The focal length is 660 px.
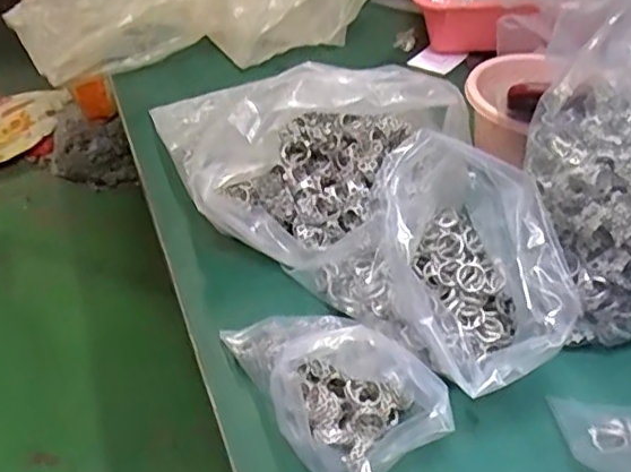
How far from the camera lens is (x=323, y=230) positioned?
532mm

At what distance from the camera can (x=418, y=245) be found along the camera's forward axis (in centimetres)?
48.2

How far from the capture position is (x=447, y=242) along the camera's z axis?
1.534 ft

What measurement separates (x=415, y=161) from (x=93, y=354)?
110.1 centimetres

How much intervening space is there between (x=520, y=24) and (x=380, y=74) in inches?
11.02

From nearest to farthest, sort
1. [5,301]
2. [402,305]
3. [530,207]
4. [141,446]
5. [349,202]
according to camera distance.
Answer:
[530,207] < [402,305] < [349,202] < [141,446] < [5,301]

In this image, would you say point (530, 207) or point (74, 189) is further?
point (74, 189)

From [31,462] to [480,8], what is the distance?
1087 millimetres

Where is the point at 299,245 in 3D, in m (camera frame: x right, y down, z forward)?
(-0.013, 0.007, 0.529)

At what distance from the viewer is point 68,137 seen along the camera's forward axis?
1.639m

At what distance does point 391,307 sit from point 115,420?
954 millimetres

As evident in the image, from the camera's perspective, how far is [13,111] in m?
1.728

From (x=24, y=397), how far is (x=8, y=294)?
26.6 cm

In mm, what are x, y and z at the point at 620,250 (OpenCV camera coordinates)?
(199, 10, 432)

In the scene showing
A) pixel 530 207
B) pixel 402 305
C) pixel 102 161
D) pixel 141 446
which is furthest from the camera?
pixel 102 161

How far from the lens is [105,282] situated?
1.491 metres

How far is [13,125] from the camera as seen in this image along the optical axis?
5.658 ft

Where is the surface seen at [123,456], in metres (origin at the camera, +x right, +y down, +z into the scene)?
(-0.352, 0.405, 1.212)

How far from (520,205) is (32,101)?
5.364ft

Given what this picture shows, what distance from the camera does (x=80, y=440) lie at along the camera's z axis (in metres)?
1.245

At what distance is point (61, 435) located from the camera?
1259 millimetres

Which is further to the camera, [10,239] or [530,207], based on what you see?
[10,239]
